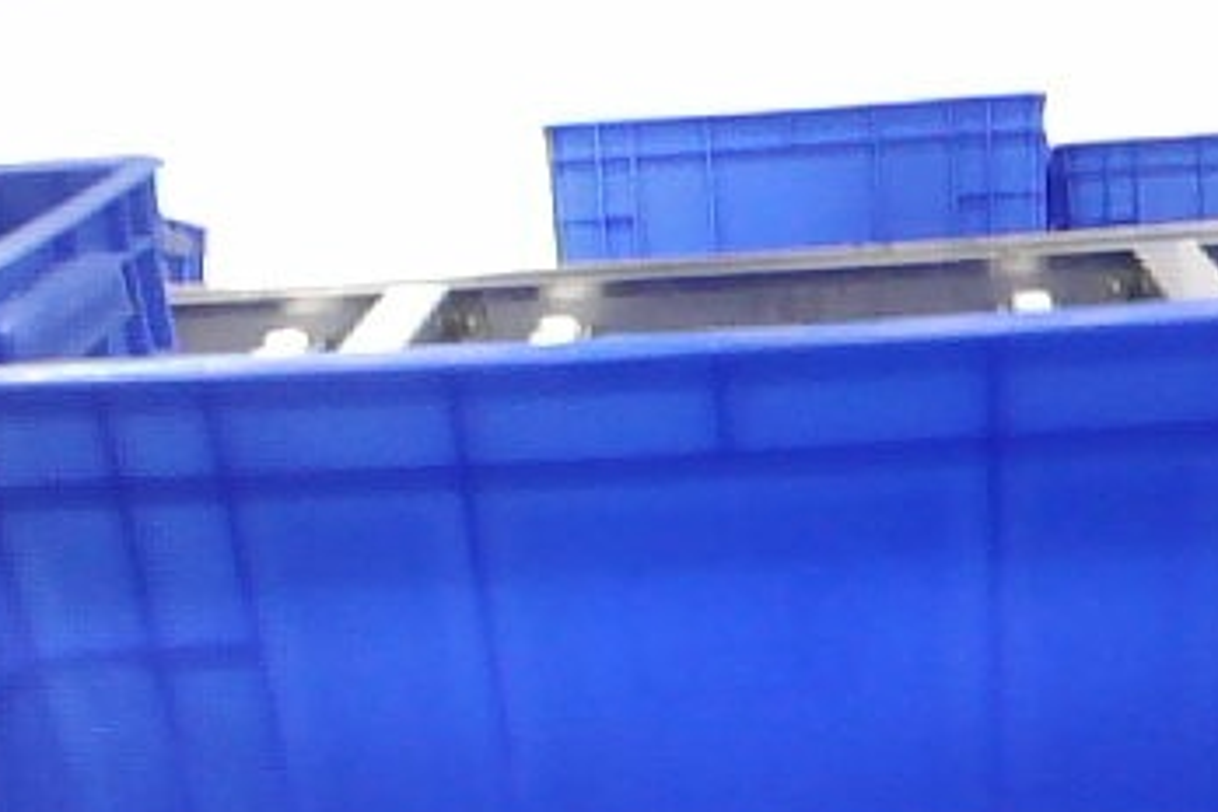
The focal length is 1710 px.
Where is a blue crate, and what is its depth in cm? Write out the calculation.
Location: (939, 166)
Edge pixels: (555, 195), (1044, 162)
Size in pixels = √((1044 - 555)² + (195 - 162)²) = 490 px
Actual size ≈ 38.2 cm
Distance from the camera = focal length · actual size / size in pixels = 1710 · 38.2 / 490 = 133.3 cm
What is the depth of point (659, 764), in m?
0.469
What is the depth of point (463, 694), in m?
0.463
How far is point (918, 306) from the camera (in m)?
1.041
